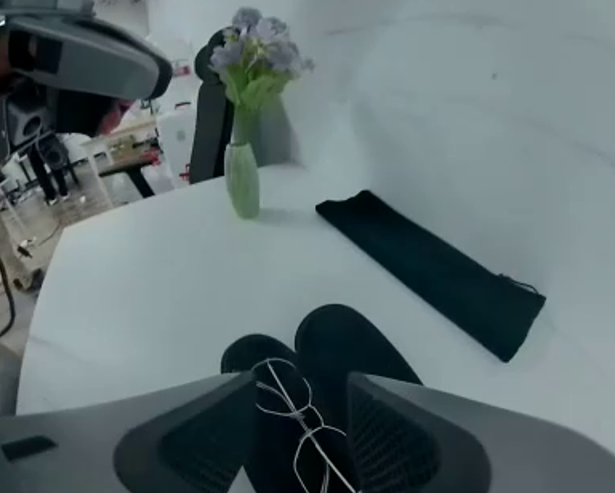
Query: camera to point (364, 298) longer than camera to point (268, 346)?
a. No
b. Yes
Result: b. Yes
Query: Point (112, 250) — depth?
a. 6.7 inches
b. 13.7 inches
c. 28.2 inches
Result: b. 13.7 inches
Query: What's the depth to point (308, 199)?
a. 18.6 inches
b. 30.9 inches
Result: a. 18.6 inches
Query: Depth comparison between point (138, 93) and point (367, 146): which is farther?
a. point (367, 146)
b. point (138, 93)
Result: a. point (367, 146)
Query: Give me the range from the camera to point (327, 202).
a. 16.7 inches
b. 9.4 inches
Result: a. 16.7 inches
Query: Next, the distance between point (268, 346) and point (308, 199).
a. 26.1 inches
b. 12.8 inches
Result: b. 12.8 inches
